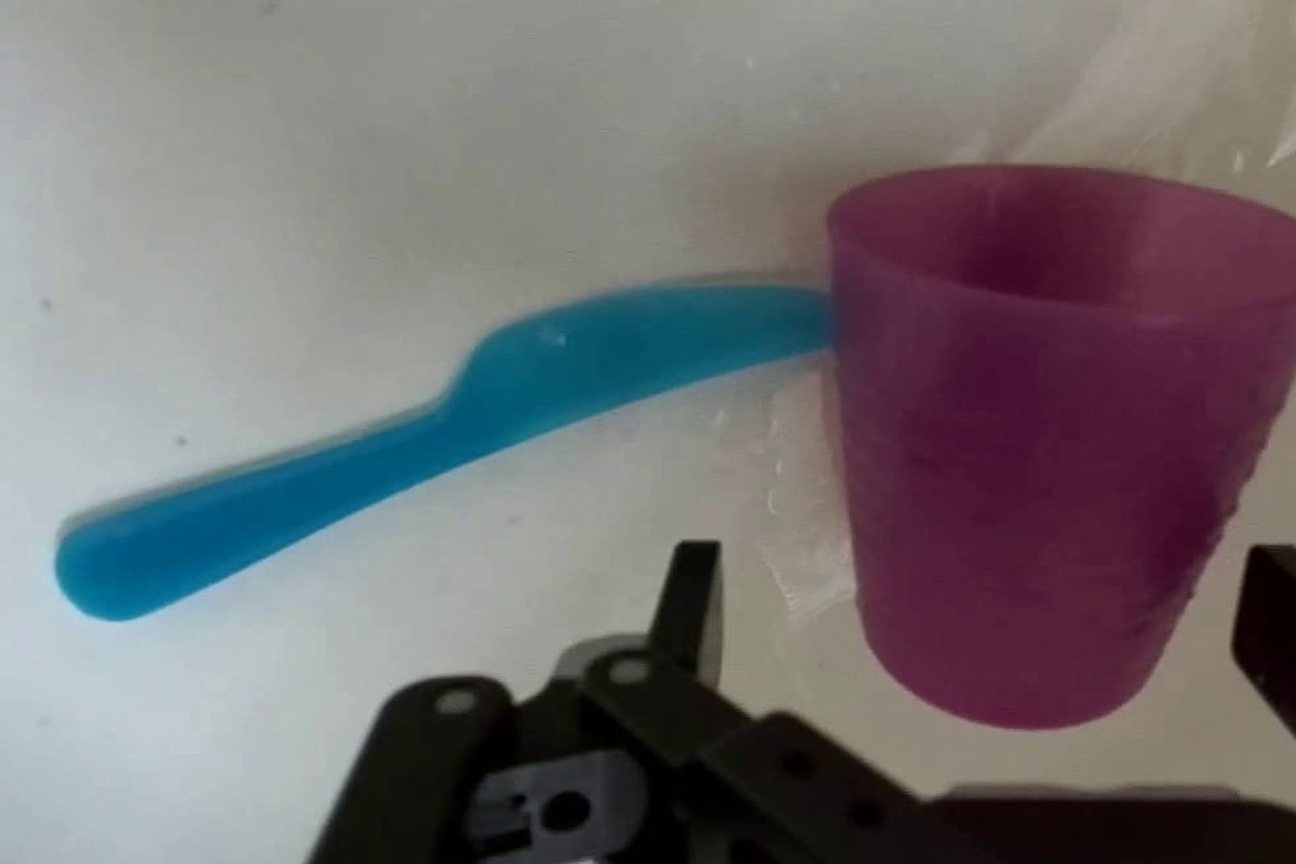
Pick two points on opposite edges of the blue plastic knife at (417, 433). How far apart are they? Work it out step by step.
True size ≈ 17.0 cm
Opposite edges: (56, 576), (805, 281)
Apparent size = √((805 - 56)² + (576 - 281)²) = 805 px
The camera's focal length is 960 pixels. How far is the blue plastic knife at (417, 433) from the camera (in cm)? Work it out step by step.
Distance = focal length · true size / apparent size = 960 · 17.0 / 805 = 20.3 cm
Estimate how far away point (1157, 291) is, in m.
0.169
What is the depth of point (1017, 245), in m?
0.175
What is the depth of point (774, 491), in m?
0.209
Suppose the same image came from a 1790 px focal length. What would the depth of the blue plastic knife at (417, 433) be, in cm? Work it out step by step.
Distance = focal length · true size / apparent size = 1790 · 17.0 / 805 = 37.8 cm
